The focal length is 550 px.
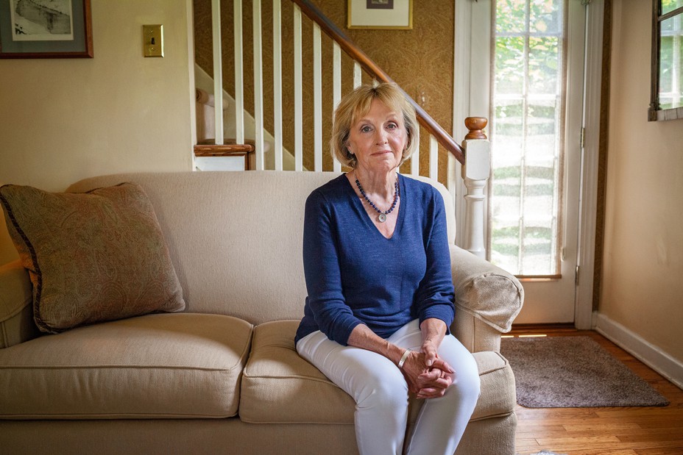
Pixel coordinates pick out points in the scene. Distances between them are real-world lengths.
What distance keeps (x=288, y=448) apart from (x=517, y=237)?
7.58 feet

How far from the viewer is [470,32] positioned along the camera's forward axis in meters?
3.24

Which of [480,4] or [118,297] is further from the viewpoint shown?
[480,4]

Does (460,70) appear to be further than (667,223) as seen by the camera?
Yes

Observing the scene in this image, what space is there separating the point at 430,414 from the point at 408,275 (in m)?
0.39

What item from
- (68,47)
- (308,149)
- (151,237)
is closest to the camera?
(151,237)

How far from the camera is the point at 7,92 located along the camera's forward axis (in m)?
2.38

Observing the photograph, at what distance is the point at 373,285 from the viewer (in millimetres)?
1493

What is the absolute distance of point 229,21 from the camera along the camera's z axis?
329cm

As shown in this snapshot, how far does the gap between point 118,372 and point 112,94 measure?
145 cm

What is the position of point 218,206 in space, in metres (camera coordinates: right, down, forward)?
(-0.45, -0.08, 2.04)

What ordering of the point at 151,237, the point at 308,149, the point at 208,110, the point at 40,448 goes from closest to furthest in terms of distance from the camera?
the point at 40,448 → the point at 151,237 → the point at 208,110 → the point at 308,149

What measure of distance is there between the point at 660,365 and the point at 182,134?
95.9 inches

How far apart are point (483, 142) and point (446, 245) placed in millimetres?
848

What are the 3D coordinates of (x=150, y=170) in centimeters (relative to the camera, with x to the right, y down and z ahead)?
(-85, -26, 246)

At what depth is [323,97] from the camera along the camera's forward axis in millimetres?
3367

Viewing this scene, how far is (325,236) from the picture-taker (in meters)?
1.49

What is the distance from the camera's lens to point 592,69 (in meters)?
3.15

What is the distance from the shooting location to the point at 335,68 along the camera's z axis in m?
2.43

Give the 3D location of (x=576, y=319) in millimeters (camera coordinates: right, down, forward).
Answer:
(1418, 555, 3330)

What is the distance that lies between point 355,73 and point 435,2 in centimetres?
125

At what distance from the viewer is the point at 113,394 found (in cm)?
139

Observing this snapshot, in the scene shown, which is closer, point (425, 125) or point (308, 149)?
point (425, 125)
